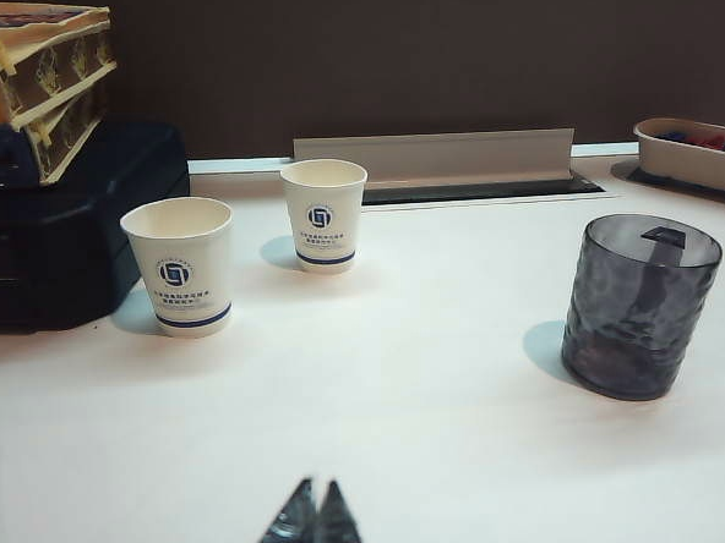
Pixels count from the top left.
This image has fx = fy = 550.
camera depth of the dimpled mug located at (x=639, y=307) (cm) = 32
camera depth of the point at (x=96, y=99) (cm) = 59
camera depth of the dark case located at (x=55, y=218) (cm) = 39
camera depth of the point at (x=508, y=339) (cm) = 41
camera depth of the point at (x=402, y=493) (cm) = 29
